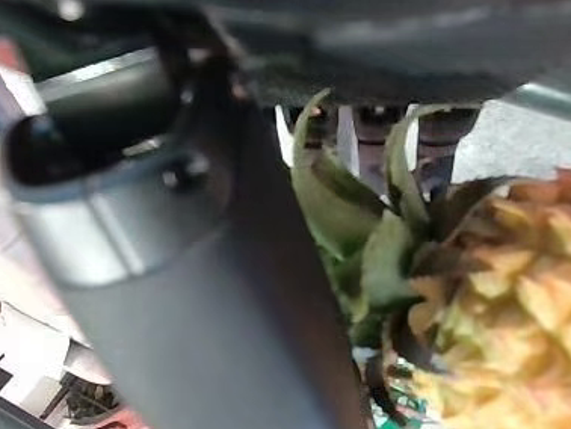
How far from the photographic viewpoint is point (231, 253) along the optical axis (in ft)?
0.206

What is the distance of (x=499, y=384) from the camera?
10.1 cm

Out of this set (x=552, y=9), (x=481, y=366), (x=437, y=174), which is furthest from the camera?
(x=437, y=174)

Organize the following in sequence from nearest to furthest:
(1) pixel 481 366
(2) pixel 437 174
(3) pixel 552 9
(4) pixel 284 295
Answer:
1. (3) pixel 552 9
2. (4) pixel 284 295
3. (1) pixel 481 366
4. (2) pixel 437 174

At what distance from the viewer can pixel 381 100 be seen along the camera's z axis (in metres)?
0.076

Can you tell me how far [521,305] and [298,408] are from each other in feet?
0.201

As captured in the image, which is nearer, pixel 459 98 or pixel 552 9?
pixel 552 9

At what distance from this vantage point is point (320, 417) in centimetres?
7.7

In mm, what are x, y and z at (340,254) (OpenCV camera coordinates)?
(13, 10, 107)

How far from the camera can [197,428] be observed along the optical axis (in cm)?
7.4

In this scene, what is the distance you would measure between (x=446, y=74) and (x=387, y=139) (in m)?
0.055

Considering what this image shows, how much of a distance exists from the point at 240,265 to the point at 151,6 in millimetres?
33

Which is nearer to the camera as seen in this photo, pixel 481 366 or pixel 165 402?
pixel 165 402

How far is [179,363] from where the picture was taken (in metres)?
0.068

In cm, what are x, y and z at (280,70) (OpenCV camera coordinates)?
(-0.1, -2.0, 6.4)

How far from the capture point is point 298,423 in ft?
0.248

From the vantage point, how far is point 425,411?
0.128 meters

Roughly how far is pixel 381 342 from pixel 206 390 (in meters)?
0.050

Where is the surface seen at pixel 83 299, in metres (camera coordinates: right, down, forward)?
(-0.026, 0.011, 0.062)

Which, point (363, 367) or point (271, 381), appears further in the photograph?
point (363, 367)

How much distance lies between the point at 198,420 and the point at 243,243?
3.2 cm

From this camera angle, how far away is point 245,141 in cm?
6.3

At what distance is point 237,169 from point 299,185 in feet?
0.171
